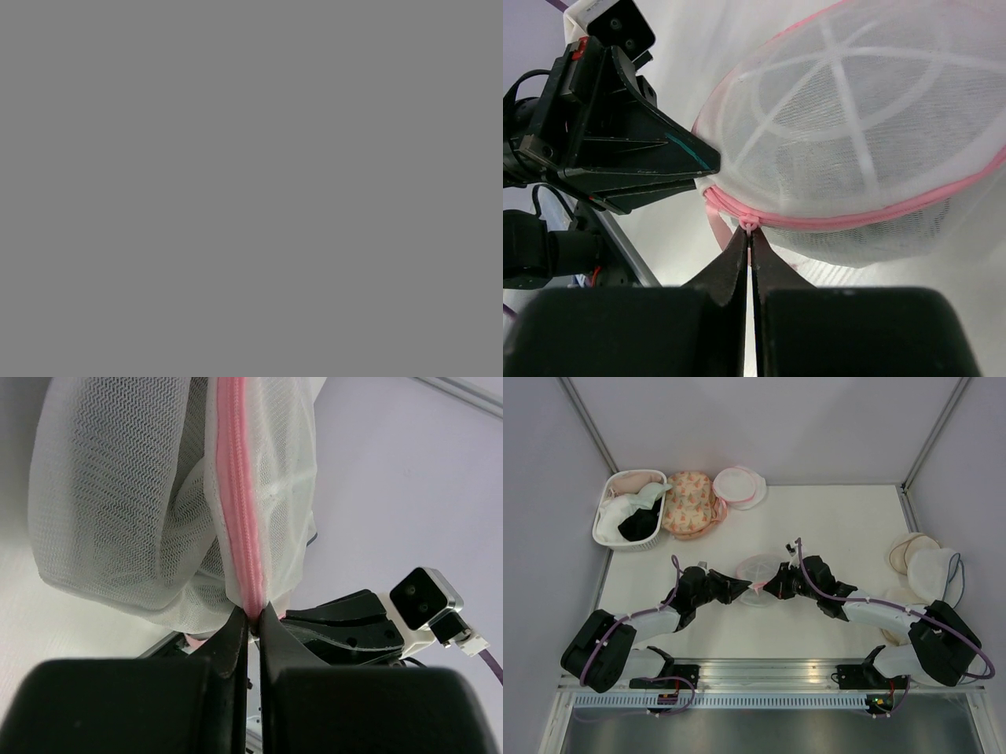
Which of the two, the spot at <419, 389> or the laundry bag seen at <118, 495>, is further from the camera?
spot at <419, 389>
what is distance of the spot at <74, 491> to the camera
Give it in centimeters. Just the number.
11.1
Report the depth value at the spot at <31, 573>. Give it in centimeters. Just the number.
15.5
